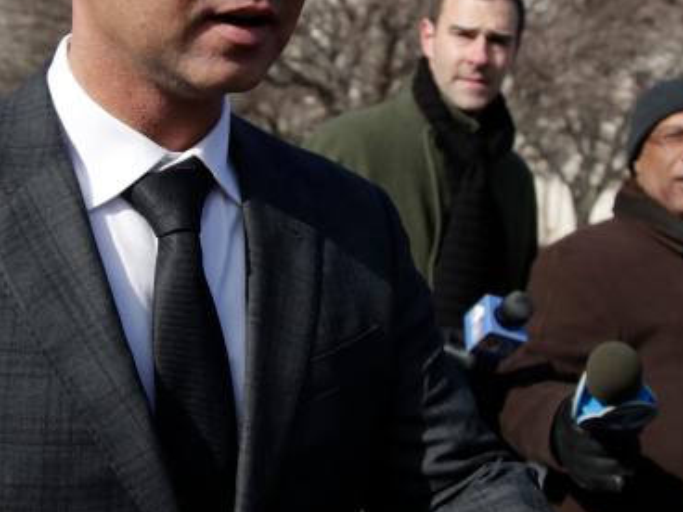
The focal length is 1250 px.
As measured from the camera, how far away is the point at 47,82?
5.56 feet

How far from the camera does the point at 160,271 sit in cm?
154

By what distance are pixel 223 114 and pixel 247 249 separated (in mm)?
211

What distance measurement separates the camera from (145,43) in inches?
61.2

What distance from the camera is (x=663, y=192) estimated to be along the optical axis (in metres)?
3.79

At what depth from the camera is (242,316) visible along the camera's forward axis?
1.63 metres

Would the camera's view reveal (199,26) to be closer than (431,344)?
Yes

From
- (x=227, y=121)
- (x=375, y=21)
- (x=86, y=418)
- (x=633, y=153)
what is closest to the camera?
(x=86, y=418)

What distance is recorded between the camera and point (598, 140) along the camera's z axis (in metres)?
21.6

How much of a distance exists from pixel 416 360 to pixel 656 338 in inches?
69.5

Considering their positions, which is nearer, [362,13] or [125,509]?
[125,509]

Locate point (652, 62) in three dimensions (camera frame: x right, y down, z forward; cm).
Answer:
(459, -289, 1909)

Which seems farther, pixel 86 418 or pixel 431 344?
pixel 431 344

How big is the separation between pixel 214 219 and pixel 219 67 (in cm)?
23

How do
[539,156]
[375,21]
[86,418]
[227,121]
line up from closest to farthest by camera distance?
[86,418]
[227,121]
[375,21]
[539,156]

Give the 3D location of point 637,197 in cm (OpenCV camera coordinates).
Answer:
(85, -17, 373)

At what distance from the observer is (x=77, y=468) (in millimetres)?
1445

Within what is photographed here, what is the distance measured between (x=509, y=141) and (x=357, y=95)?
13401 millimetres

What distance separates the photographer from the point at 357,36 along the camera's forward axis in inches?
667

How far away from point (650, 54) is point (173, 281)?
17991mm

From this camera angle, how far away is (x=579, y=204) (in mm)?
25071

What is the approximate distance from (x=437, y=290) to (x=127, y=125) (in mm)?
2249

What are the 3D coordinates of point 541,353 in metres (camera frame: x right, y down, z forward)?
(0.53, 0.26, 3.42)
